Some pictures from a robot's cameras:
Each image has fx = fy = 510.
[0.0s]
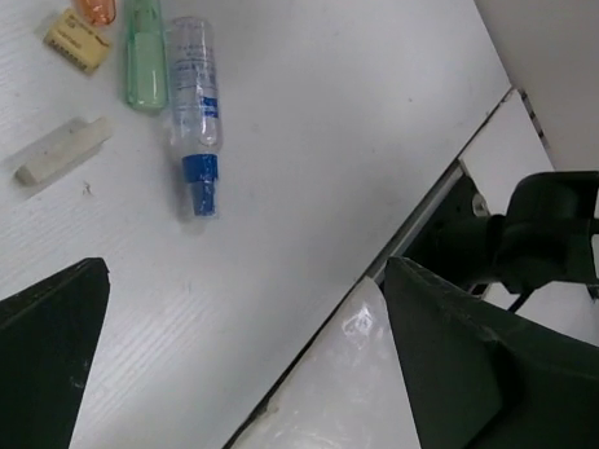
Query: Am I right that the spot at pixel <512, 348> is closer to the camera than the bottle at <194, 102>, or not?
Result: Yes.
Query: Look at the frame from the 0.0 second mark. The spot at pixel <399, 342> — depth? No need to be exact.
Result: About 14 cm.
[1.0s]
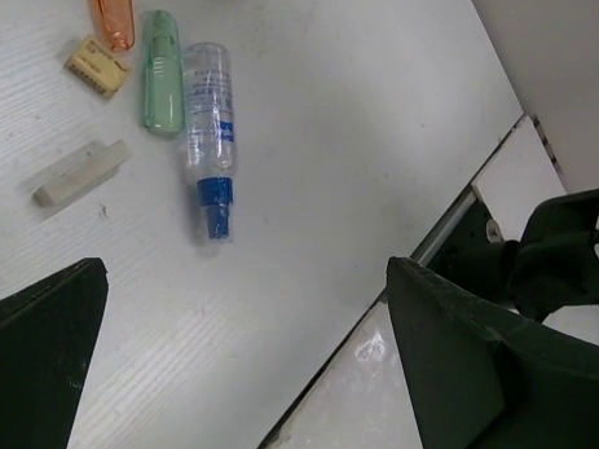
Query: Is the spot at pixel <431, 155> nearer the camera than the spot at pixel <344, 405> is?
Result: No.
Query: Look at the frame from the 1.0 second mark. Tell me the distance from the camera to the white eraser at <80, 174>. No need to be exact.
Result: About 27 cm.
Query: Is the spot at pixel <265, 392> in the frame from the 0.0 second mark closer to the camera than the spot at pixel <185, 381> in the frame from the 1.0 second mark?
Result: No.
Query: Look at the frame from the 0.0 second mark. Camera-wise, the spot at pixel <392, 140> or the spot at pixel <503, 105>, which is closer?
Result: The spot at pixel <392, 140>.
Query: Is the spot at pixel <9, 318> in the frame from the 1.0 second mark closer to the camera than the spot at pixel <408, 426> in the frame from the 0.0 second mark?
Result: Yes.
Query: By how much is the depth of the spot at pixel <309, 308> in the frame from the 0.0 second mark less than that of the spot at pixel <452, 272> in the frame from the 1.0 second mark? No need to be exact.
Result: 9 cm.
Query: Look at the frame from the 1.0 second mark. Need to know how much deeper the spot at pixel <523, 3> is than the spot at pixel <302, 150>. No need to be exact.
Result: About 22 cm.
